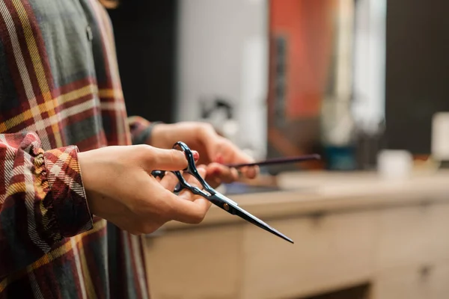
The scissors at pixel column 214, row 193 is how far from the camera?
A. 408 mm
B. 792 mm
B
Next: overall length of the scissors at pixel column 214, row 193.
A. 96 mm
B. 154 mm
B
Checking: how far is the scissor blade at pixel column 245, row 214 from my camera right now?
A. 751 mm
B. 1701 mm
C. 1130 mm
A
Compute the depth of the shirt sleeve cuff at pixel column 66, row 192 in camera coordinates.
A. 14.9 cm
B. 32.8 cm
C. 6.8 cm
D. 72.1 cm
D
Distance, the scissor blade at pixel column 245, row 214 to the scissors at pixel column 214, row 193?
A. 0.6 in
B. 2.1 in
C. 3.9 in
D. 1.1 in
B
